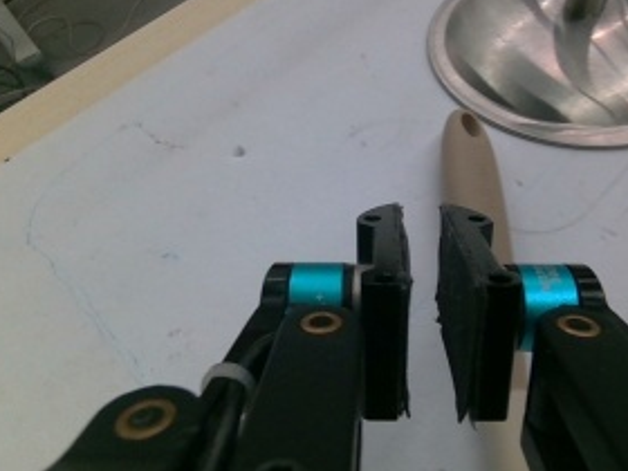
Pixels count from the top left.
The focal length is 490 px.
Please tell me the depth of the spot at (474,169) as seen from the camera. Use millimeters. Close to 181 mm.
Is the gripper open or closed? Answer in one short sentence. The gripper is partly open, with a gap between its jaws.
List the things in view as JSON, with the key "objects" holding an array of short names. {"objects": ["black and teal robot gripper", "beige handle with a hole in its end", "shiny metal bowl-like object", "white tabletop", "light wooden edge", "cables"]}
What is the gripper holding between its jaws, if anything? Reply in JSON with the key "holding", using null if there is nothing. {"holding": null}
How far away from the viewer does the point at (32,270) sit in millimeters? Depth: 222 mm.
